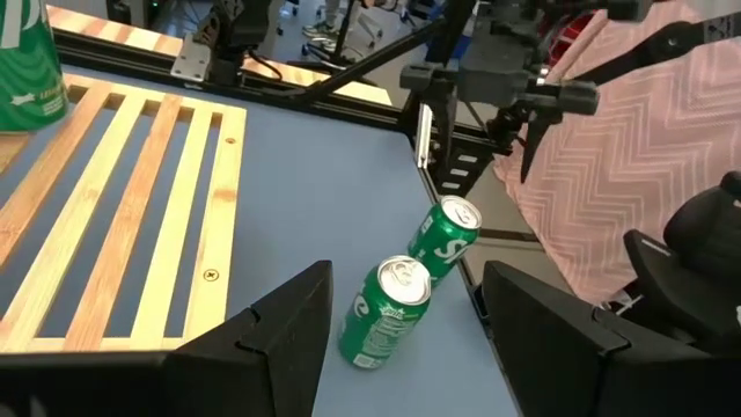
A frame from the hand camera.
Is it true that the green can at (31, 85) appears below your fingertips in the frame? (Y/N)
N.

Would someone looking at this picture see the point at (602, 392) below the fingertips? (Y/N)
Y.

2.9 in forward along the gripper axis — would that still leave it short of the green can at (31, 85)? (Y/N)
Y

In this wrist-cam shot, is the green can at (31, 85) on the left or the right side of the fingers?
Left.

